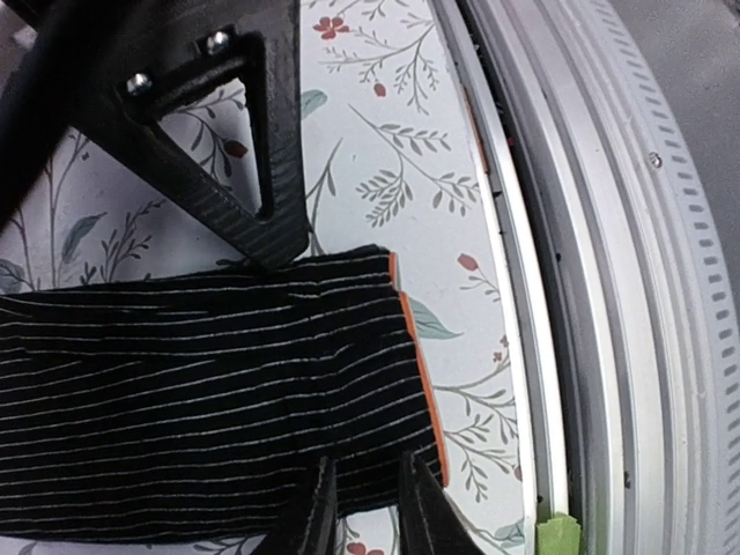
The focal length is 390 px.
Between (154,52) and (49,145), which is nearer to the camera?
(154,52)

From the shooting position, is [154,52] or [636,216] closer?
[154,52]

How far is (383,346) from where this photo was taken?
0.132m

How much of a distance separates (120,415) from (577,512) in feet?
0.654

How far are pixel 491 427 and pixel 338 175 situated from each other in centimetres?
11.4

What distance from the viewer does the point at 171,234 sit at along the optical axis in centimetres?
13.8

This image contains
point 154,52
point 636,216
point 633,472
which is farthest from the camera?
point 636,216

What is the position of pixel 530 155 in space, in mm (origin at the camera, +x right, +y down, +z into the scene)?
(83, -59, 184)

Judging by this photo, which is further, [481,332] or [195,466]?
[481,332]

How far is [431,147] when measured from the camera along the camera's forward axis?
162 mm

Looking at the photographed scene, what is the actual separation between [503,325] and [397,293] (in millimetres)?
45

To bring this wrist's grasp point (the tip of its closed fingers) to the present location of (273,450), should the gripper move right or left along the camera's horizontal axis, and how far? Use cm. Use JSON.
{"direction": "left", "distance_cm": 3.1}

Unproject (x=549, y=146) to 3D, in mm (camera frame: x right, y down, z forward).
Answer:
(90, -62, 174)

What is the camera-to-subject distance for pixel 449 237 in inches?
6.00

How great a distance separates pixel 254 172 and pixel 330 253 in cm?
4.6

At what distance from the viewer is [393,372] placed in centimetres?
13.0

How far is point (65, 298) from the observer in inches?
4.48

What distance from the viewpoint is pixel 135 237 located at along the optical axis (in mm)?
135

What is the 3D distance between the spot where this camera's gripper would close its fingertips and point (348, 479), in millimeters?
32

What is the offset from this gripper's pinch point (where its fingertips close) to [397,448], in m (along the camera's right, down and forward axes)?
(0.010, 0.008, 0.031)

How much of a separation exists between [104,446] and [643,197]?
27.0 cm

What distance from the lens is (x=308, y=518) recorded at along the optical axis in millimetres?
65

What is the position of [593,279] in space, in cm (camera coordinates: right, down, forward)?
(10.2, 0.3, 15.8)

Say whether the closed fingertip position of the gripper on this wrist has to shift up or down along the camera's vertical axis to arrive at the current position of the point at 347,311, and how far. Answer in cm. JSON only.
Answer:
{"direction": "up", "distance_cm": 3.8}

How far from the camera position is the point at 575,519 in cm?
14.4

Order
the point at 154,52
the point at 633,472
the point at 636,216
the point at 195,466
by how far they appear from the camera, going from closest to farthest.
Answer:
1. the point at 154,52
2. the point at 195,466
3. the point at 633,472
4. the point at 636,216

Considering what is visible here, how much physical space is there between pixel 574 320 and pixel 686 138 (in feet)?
0.555
